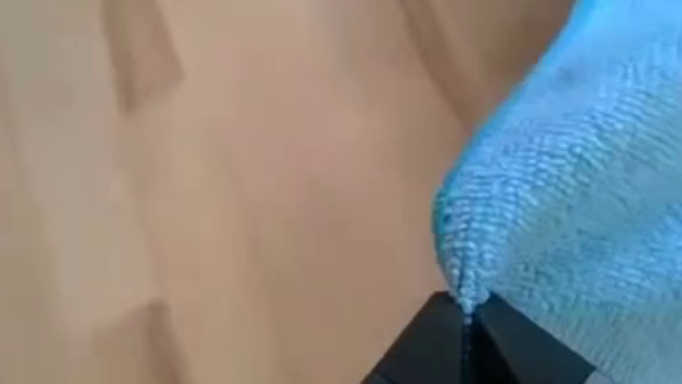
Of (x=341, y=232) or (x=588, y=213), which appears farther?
(x=341, y=232)

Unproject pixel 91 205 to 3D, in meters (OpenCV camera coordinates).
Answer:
(-0.096, 0.006, 0.253)

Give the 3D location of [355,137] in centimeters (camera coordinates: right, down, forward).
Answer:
(0.5, -1.8, 20.9)

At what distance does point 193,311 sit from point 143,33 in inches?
4.41

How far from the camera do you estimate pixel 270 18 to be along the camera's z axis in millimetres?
232

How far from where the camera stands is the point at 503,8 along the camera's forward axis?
7.63 inches

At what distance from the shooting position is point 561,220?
12.5 centimetres

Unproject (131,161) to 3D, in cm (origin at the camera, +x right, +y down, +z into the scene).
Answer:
(-7.9, -1.2, 24.9)

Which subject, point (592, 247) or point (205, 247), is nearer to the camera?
point (592, 247)

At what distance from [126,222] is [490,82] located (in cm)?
14.5

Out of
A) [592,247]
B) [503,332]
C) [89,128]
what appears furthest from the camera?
[89,128]

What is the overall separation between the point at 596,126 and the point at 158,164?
0.544ft

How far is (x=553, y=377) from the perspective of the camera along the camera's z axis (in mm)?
70

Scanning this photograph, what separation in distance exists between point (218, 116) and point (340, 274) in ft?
0.251

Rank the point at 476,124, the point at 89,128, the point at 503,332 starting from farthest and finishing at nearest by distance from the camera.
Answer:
the point at 89,128
the point at 476,124
the point at 503,332

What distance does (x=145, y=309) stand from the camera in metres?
0.234

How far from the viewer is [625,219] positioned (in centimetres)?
13.0

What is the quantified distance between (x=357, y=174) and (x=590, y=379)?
0.464 ft

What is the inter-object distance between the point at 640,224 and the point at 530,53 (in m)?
0.076

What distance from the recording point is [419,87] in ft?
0.663

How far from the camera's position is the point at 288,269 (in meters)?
0.211

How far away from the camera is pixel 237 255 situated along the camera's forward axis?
8.70 inches

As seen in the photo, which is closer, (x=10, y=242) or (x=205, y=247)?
(x=205, y=247)
